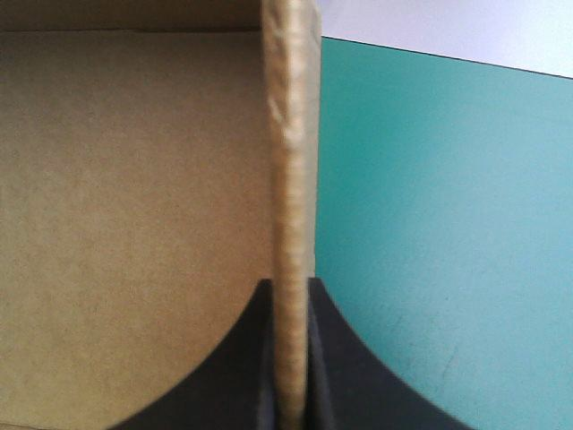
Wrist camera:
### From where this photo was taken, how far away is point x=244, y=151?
~167 millimetres

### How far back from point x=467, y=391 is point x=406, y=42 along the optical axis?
~180 millimetres

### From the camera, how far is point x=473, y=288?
~365 millimetres

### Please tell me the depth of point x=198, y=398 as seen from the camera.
~67 millimetres

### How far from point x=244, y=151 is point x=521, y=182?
~320 millimetres

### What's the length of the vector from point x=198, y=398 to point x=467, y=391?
~326 millimetres

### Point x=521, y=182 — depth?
~396 millimetres

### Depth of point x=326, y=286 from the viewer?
~399 millimetres

